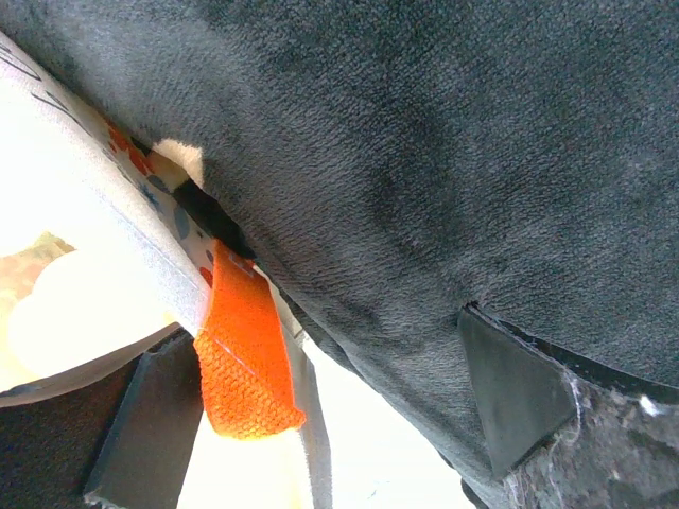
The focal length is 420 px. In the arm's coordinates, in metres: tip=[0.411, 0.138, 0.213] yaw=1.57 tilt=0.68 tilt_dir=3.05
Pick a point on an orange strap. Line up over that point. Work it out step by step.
Orange strap: pixel (248, 397)
Where the gripper would land: (337, 294)
Offset right in the picture ≈ -0.028 m
Offset up in the picture ≈ -0.013 m
Picture right, in the arm's axes = (cos(yaw), sin(yaw)) = (cos(1.57), sin(1.57)) = (0.001, 1.000)
Picture up, in the arm's axes = (-sin(yaw), cos(yaw)) = (-1.000, 0.001)
Move = offset right × picture right + offset up × picture up = -0.028 × (0.001, 1.000) + (-0.013) × (-1.000, 0.001) = (0.013, -0.028) m
Goal = tip + move = (0.411, 0.138) + (0.013, -0.028) = (0.424, 0.110) m
Length of the move = √(0.013² + (-0.028)²) = 0.031 m
Lined up already (within 0.02 m)? 0.031 ≥ 0.02, so no
